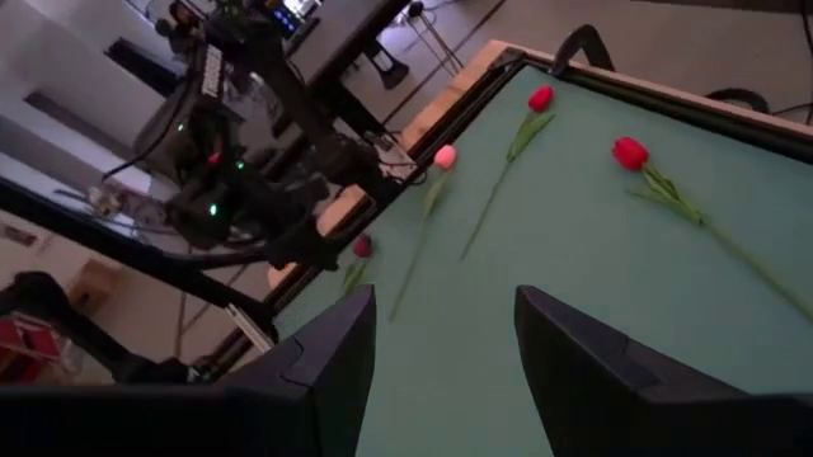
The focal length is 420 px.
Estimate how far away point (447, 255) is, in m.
0.655
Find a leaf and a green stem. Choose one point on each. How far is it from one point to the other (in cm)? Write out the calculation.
Leaf: at (535, 126), depth ~ 67.6 cm
Green stem: at (503, 173), depth ~ 67.2 cm
Gap across the image ~ 9.4 cm
Depth gap = 67.6 - 67.2 = 0.4 cm
Total distance = sqrt(gap across the image**2 + depth gap**2) = sqrt(9.4**2 + 0.4**2) = 9.4 cm
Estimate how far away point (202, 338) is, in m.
2.961
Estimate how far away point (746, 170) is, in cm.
44.4
